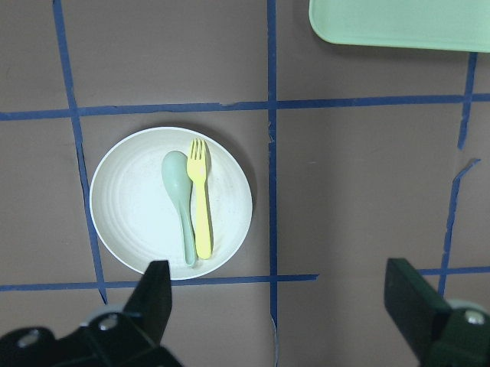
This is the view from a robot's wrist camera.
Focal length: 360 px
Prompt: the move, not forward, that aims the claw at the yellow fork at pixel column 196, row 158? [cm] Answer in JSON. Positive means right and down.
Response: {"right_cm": -8.4, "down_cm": -1.0}

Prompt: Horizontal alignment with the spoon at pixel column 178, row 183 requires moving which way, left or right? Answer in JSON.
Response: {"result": "left"}

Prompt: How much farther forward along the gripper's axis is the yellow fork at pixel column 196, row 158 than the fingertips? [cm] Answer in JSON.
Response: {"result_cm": 27.9}

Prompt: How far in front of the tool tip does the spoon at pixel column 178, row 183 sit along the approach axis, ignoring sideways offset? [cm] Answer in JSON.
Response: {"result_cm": 28.3}

